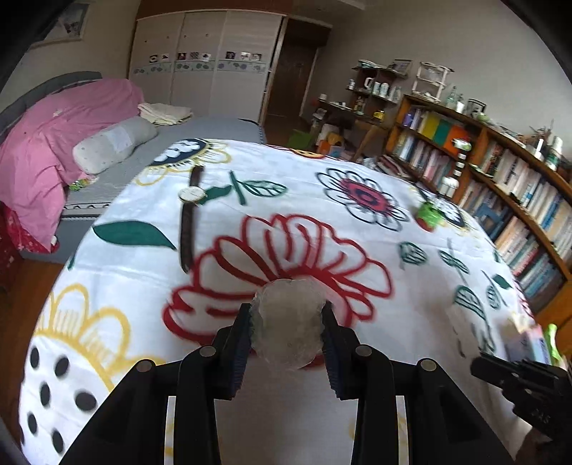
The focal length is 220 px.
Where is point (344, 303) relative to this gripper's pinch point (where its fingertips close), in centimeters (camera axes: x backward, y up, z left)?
(-4.7, -0.8, -4.8)

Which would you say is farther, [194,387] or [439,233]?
[439,233]

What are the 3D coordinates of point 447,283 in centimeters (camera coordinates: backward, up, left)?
(-22.8, -4.0, -20.6)

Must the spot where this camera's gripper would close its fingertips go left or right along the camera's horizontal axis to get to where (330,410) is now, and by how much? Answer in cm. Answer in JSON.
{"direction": "right", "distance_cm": 2.9}

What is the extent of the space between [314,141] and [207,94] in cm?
178.4

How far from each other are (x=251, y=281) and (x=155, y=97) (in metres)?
3.781

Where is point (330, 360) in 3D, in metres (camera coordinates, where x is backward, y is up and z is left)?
(-0.086, -0.046, -0.018)

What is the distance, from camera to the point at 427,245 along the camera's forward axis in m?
0.276

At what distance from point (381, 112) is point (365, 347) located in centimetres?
231.8

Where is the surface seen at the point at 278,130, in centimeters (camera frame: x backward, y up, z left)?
(-307.2, 189.1, 13.9)

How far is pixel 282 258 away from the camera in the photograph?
0.648 feet

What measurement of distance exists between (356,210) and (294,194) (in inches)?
3.43

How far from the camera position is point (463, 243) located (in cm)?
32.3

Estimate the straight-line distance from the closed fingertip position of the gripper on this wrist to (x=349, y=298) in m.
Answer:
0.074

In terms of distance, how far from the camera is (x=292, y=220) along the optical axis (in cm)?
23.9

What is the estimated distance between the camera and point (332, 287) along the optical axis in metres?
0.186

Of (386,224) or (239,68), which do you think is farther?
(239,68)

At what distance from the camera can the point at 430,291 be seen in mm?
211

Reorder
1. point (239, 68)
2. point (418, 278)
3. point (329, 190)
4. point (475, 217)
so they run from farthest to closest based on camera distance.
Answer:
point (239, 68) → point (475, 217) → point (329, 190) → point (418, 278)

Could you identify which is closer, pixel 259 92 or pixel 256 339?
pixel 256 339

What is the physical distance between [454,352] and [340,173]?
0.327 m

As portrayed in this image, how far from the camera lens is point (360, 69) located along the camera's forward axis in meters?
1.764

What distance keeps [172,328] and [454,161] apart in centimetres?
147.9

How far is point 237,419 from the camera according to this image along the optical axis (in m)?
0.102

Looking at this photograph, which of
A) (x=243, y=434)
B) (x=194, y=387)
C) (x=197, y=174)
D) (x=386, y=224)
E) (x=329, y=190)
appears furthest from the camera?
(x=329, y=190)

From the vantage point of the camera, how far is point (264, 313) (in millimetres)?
105

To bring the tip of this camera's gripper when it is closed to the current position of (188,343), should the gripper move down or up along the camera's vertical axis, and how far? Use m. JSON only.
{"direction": "down", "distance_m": 0.026}
